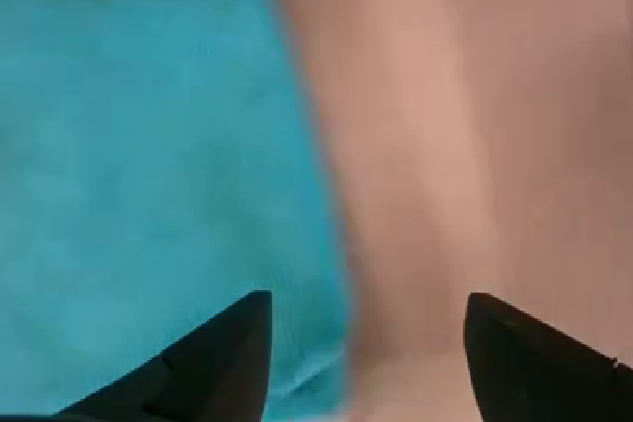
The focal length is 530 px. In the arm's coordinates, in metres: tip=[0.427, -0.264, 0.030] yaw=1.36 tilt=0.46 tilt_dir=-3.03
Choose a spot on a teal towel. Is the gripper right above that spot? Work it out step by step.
Teal towel: at (64, 184)
Where the gripper would land: (381, 311)
Offset right in the picture ≈ -0.091 m
Offset up in the picture ≈ 0.036 m
Picture right, in the arm's axes = (cos(yaw), sin(yaw)) = (cos(1.36), sin(1.36)) = (0.209, 0.978)
Picture up, in the arm's axes = (-sin(yaw), cos(yaw)) = (-0.978, 0.209)
Move = offset right * picture right + offset up * picture up = -0.091 * (0.209, 0.978) + 0.036 * (-0.978, 0.209) = (-0.054, -0.081) m
New position = tip + move = (0.427, -0.264) + (-0.054, -0.081) = (0.373, -0.345) m
Distance to move = sqrt((-0.054)^2 + (-0.081)^2) = 0.097 m
Lined up (within 0.02 m)? 0.097 >= 0.02, so no
